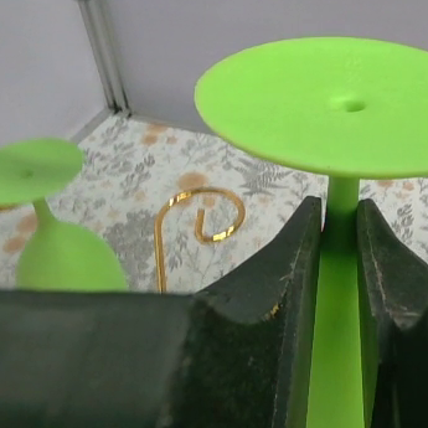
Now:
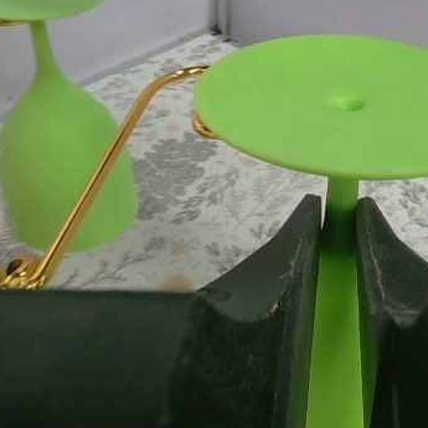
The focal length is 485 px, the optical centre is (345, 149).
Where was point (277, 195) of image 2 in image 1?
[225, 243]
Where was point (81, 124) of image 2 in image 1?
[80, 249]
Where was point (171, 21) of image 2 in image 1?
[74, 114]
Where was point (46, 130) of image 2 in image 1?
[58, 262]
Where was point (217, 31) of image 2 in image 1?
[117, 109]
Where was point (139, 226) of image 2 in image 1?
hidden
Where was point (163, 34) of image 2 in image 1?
[69, 128]
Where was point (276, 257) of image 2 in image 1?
on the gripper
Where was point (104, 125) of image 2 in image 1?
[94, 242]
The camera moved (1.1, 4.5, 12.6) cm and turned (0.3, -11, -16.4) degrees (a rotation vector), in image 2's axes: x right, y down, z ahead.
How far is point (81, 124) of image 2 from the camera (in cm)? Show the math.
Match in image 1: (80, 249)
Lens distortion: small
Without the rotation = (80, 249) rotated by (-0.3, 11, 16.4) degrees = (174, 183)
Disparity in x = 174 - 81 = 93 px
Pixels from centre = 174 - 345 = -171 px
Depth = (focal length * move right - pixels from centre * move ahead) / disparity = (485 * 1.1 - (-171) * 12.6) / 93 = (533.5 - (-2154.6)) / 93 = 2688.1 / 93 = 28.9 cm
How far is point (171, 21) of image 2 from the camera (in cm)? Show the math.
Match in image 1: (74, 114)
Lens distortion: small
Without the rotation = (74, 114) rotated by (-0.3, 11, 16.4) degrees = (203, 63)
Disparity in y = 63 - 21 = 42 px
Pixels from centre = 63 - 149 = -86 px
Depth = (focal length * move down - pixels from centre * move ahead) / disparity = (485 * 4.5 - (-86) * 12.6) / 42 = (2182.5 - (-1083.6)) / 42 = 3266.1 / 42 = 77.8 cm
